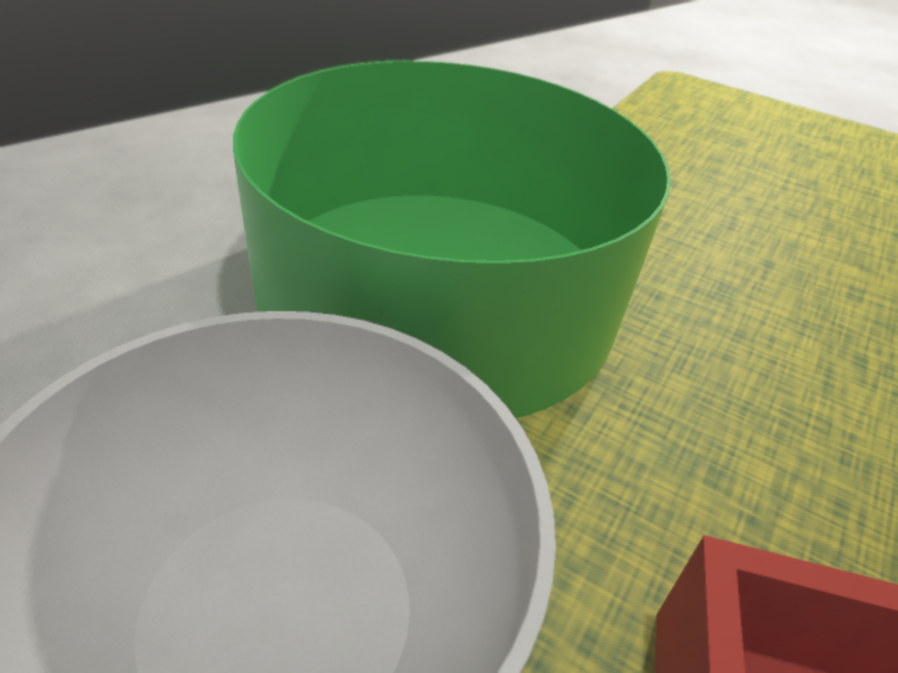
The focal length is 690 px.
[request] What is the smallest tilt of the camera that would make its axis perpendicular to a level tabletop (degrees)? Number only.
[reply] 49
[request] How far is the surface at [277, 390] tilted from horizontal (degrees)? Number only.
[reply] 64
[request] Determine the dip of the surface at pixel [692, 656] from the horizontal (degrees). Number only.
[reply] 90
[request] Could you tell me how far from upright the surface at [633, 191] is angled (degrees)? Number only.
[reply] 1
